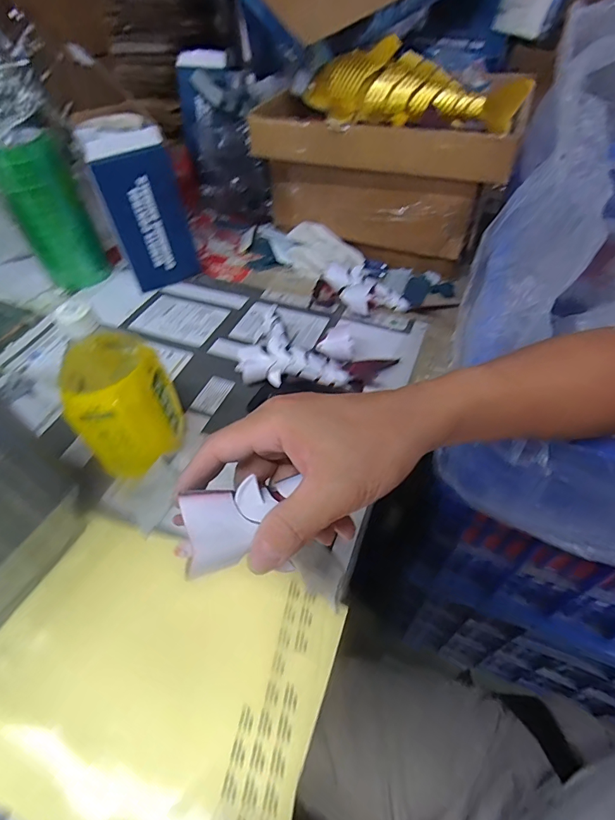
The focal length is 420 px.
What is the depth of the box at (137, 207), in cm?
68.1
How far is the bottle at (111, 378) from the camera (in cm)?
42.0
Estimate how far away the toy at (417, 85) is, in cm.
54.2
